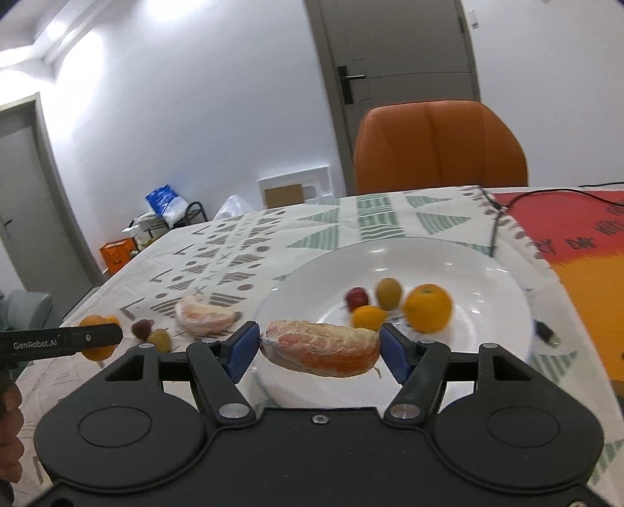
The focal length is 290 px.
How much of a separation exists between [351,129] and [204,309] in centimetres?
151.8

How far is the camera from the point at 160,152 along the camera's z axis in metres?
1.753

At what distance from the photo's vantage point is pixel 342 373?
4.54 inches

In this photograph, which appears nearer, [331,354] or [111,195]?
[331,354]

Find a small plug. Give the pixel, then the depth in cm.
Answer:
[546, 334], 17.1 cm

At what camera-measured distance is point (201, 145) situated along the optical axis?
170.5 centimetres

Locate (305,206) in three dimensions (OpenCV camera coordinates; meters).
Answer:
(-0.027, -0.095, 0.531)

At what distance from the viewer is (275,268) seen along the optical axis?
0.352 metres

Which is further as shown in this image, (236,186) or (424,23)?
(236,186)

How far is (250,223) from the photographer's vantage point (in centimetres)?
51.6

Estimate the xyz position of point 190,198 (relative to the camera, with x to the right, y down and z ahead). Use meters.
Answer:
(-0.927, -0.423, 1.905)

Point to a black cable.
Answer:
(494, 229)

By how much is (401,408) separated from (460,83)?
1.782 m

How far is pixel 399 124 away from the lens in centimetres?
68.0

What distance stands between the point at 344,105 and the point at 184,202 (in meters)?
1.247

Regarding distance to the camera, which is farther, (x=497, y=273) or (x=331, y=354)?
(x=497, y=273)

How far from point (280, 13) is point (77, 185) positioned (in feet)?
7.433

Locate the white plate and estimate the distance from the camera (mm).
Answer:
(486, 273), 212 mm

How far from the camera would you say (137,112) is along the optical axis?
63.24 inches

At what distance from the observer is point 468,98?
1329mm
